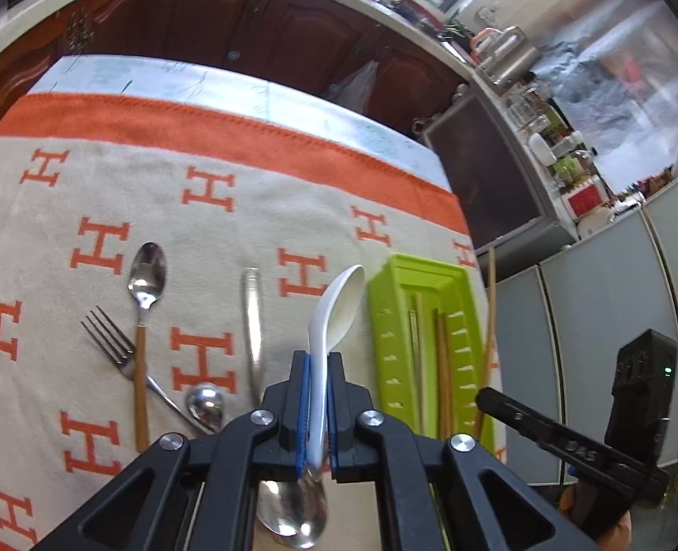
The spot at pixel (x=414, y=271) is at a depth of 288 millimeters.
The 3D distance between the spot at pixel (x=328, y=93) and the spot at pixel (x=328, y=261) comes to 875 millimeters.
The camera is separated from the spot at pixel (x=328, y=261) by 275 millimeters.
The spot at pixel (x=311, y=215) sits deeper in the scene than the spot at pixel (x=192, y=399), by 115 millimeters.
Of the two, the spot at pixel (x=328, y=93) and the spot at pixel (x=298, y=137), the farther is the spot at pixel (x=328, y=93).
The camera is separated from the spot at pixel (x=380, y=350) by 257 millimeters.
